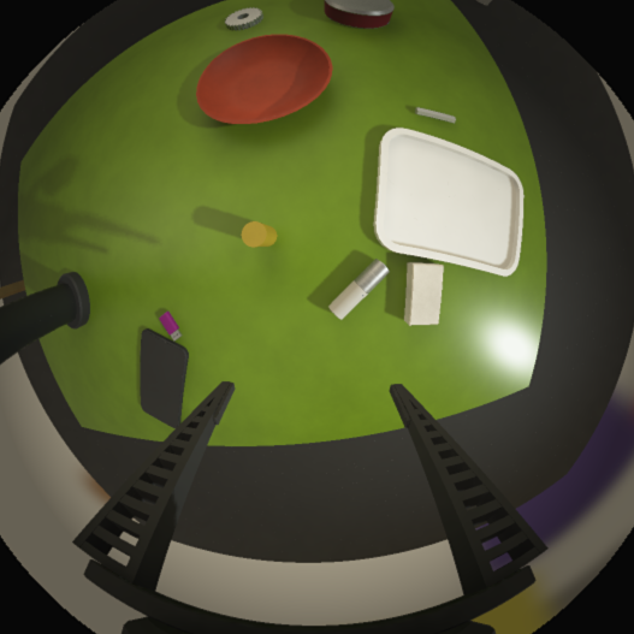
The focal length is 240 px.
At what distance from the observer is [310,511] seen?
169.0 centimetres

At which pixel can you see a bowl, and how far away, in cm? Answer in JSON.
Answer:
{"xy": [264, 78], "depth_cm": 15.6}

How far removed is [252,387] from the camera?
266 mm

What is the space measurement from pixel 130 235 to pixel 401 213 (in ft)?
1.004

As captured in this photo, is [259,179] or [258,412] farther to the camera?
[258,412]

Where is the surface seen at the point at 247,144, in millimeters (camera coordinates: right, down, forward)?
(-69, -173, 186)

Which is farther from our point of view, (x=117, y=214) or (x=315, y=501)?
(x=315, y=501)

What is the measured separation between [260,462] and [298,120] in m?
1.831

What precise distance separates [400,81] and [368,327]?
289 mm

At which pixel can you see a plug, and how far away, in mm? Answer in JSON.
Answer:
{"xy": [170, 325], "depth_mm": 235}

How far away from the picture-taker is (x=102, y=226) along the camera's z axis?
205 mm

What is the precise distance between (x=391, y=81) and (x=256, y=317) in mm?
309

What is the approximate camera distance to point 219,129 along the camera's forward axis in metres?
0.178

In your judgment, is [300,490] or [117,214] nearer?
[117,214]

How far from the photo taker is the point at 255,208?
207mm

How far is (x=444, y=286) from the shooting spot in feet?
0.743

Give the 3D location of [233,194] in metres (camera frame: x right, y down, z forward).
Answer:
(-0.082, -0.122, 0.202)

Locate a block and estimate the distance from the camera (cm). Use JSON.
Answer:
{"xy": [422, 294], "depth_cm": 21.2}

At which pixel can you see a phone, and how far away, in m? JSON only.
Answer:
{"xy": [163, 377], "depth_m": 0.257}

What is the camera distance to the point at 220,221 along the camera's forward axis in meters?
0.210

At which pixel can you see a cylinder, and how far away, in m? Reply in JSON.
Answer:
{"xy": [259, 235], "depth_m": 0.171}

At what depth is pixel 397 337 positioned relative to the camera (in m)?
0.244

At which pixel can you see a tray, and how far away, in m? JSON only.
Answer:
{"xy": [446, 203], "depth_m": 0.197}
